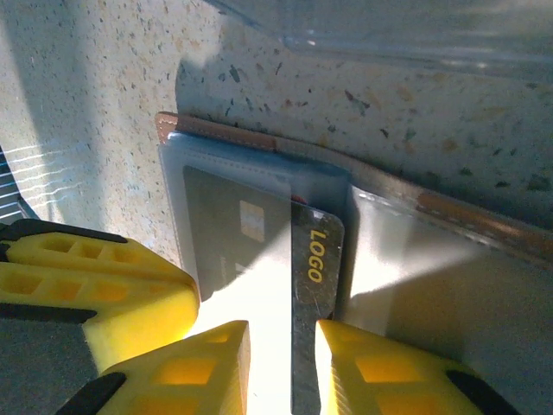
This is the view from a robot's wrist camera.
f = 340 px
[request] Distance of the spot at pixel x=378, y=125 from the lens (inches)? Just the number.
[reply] 2.8
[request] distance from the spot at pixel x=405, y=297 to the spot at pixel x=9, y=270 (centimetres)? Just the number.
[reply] 11.2
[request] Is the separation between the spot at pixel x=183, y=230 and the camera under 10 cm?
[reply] No.
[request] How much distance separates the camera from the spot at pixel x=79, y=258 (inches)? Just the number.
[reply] 4.5
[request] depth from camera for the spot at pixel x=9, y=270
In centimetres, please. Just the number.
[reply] 10.0
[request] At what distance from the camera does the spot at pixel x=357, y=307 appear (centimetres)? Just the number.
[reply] 8.8
